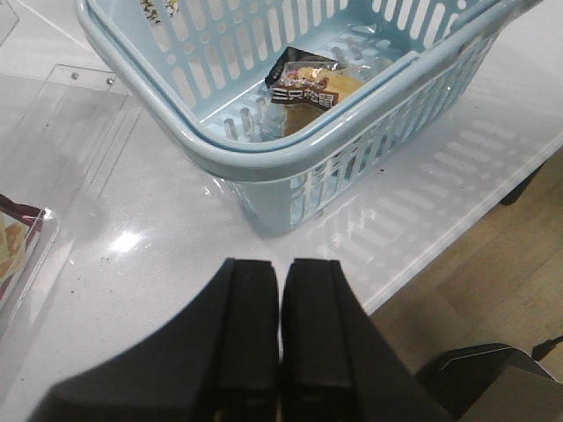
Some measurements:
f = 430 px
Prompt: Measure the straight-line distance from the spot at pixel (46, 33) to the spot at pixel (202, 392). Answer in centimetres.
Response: Straight line: 62.3 centimetres.

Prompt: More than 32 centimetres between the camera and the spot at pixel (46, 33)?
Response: Yes.

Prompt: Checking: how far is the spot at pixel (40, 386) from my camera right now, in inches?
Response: It's 14.2 inches away.

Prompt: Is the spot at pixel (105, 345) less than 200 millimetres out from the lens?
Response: No.

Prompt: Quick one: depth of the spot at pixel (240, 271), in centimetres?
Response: Close to 10.7 centimetres.

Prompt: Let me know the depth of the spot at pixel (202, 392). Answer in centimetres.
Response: Approximately 6.3 centimetres.

